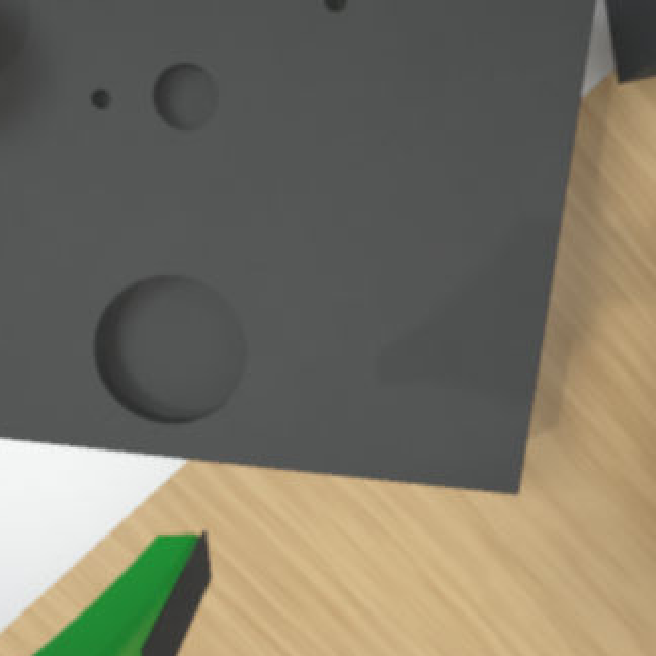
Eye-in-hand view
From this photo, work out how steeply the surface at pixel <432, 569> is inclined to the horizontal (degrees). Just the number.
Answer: 0
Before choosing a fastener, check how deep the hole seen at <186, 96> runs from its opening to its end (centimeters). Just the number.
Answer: 0.4
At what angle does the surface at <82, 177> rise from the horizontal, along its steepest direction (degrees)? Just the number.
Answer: 0
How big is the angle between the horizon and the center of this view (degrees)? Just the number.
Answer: 84
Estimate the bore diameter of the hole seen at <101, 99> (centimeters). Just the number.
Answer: 0.4
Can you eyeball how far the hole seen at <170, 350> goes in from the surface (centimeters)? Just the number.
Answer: 0.7
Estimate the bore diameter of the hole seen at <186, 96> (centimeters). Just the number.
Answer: 1.4
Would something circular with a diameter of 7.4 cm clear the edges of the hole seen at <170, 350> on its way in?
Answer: No.
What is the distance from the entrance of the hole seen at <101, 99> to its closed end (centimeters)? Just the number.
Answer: 0.3
